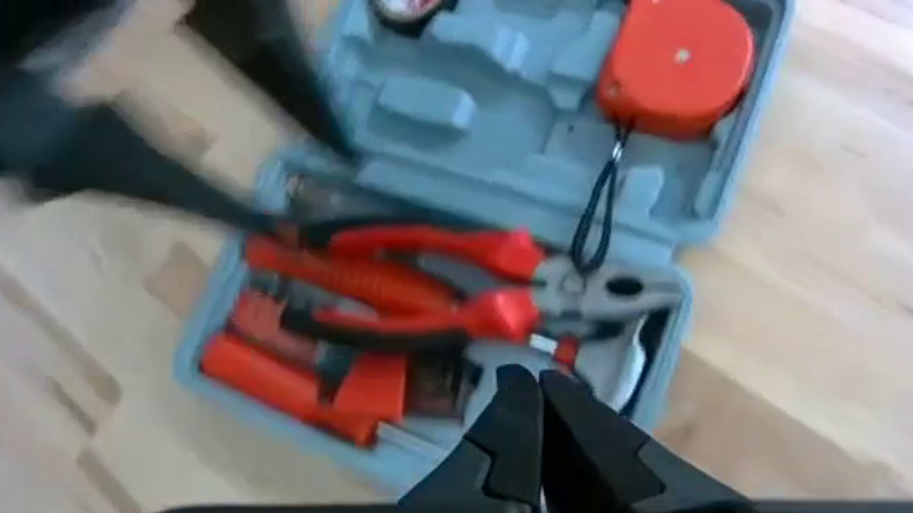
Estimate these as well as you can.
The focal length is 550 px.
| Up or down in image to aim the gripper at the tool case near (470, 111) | Up. |
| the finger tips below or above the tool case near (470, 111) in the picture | Below. |
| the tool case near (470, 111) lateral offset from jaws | Left by 2.1 cm. |
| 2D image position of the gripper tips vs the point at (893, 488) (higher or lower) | Higher. |
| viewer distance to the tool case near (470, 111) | 25.8 cm. |
